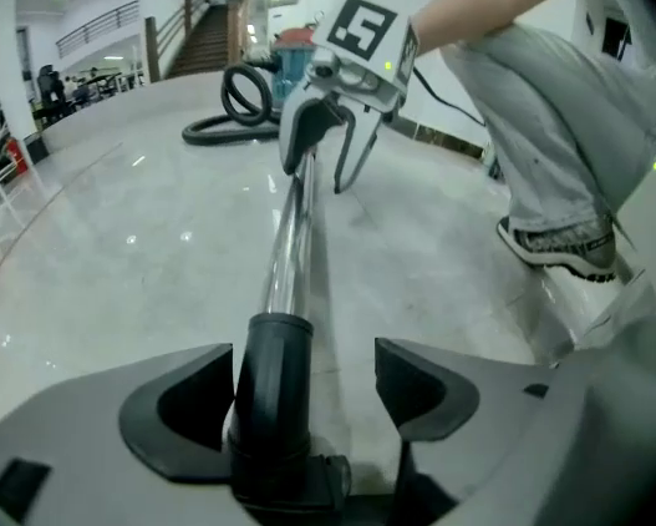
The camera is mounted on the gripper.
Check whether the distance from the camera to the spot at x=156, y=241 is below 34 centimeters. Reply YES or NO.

YES

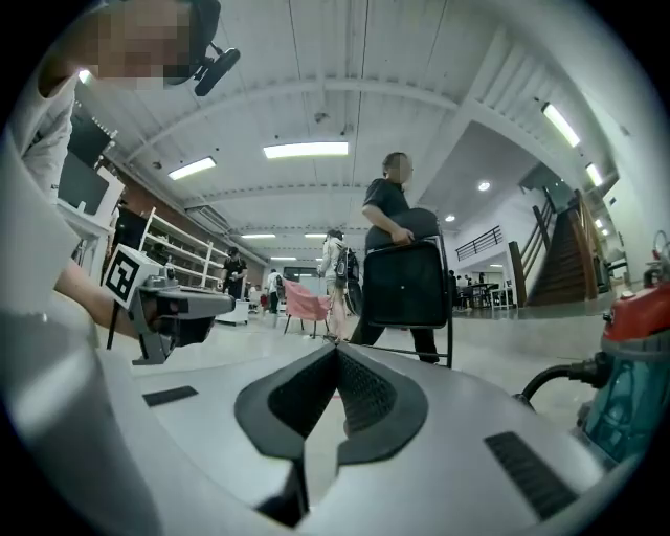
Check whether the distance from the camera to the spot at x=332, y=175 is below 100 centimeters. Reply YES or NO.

NO

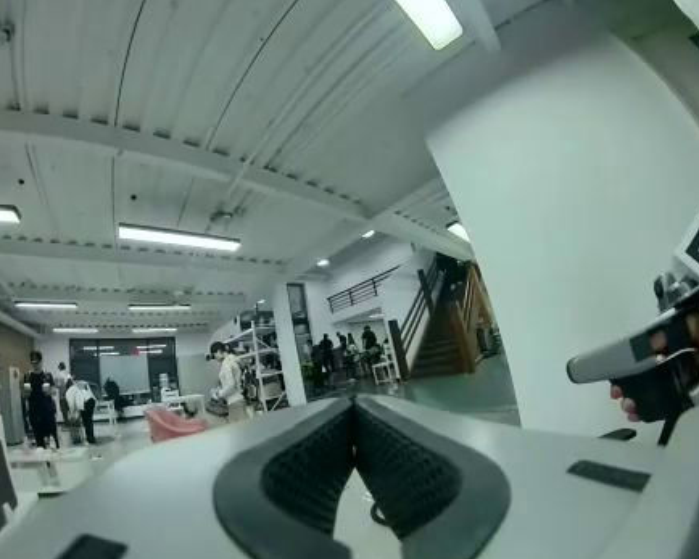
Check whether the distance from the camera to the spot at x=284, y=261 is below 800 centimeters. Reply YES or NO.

YES

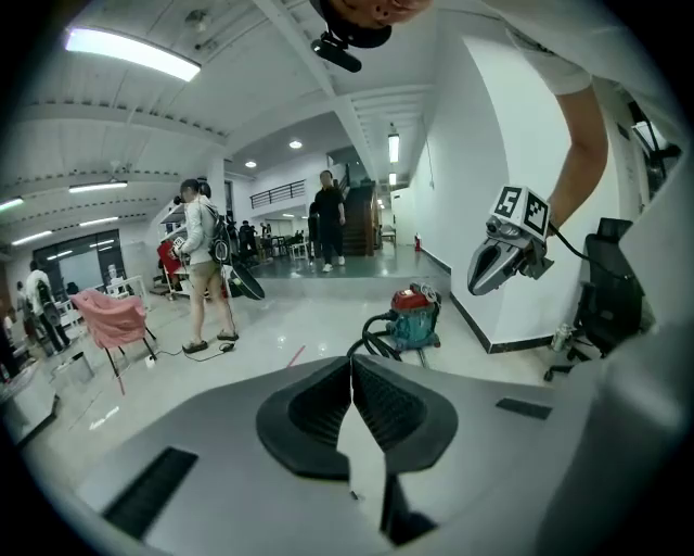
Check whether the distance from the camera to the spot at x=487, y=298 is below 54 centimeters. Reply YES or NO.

NO

